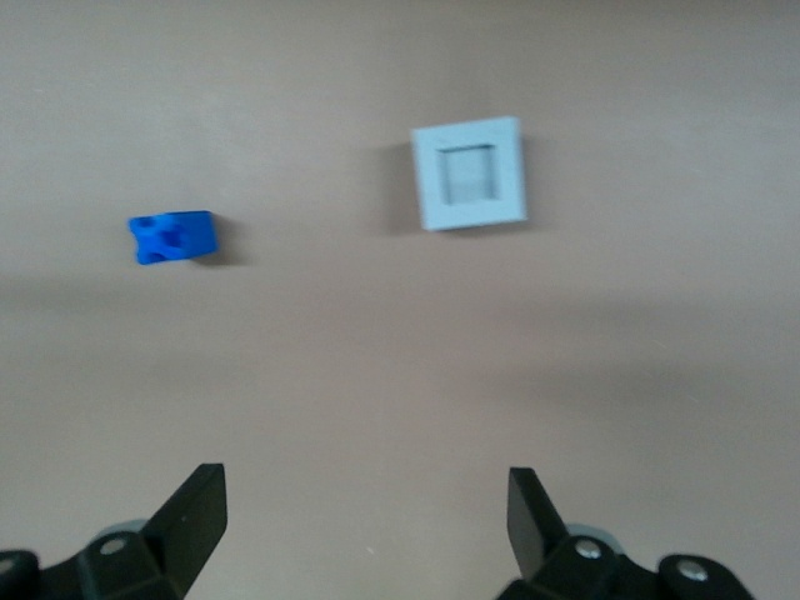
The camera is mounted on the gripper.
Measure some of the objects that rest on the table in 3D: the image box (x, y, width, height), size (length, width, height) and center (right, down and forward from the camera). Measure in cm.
blue plastic block: [129, 211, 89, 54]; [5.4, 4.5, 8.0]; [-22.5, -6.6, 49.3] cm

